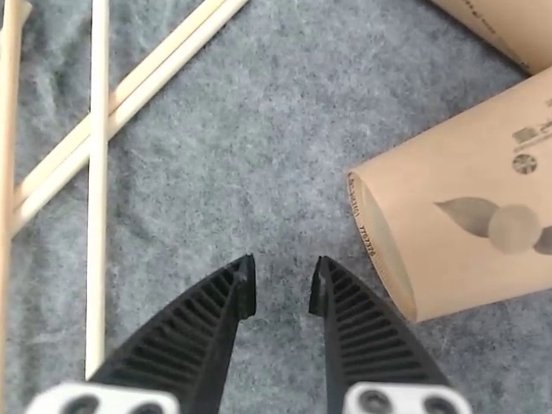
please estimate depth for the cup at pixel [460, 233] 4.1 in
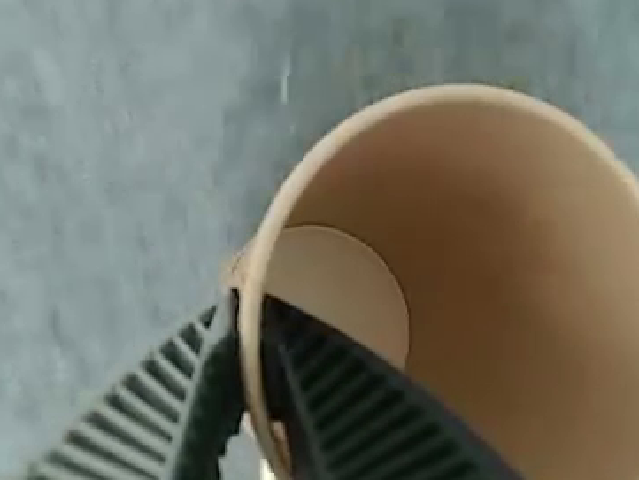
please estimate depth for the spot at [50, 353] 9.5 in
